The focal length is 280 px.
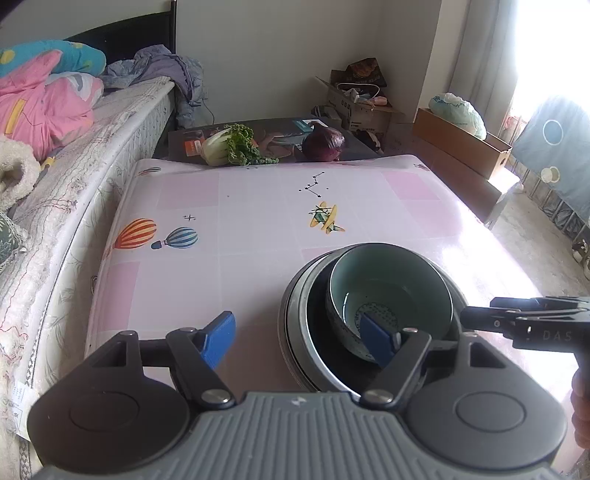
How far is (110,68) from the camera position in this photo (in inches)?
37.60

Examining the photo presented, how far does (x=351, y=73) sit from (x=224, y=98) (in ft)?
2.834

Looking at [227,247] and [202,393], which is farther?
[227,247]

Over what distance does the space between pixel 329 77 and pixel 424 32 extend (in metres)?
0.768

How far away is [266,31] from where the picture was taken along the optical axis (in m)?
1.317

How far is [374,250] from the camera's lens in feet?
0.839

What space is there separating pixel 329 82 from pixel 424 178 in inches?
59.35

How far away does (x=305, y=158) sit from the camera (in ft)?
2.116

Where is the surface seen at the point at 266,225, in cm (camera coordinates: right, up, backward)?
(-4.3, 3.5, -37.5)

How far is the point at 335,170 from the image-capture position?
1.644 ft

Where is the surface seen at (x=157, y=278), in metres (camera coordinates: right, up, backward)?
(-0.165, -0.032, -0.291)

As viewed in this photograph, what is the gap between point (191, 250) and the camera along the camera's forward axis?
0.327 metres

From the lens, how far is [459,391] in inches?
2.15

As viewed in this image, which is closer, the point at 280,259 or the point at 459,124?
the point at 280,259

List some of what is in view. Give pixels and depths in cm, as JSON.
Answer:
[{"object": "desk", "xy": [258, 192], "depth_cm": 42.7}, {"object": "teal bowl", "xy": [387, 281], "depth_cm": 26.2}]

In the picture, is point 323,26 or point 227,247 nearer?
point 227,247

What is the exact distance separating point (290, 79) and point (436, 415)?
194.7 centimetres

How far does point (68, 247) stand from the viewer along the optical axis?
13.02 inches
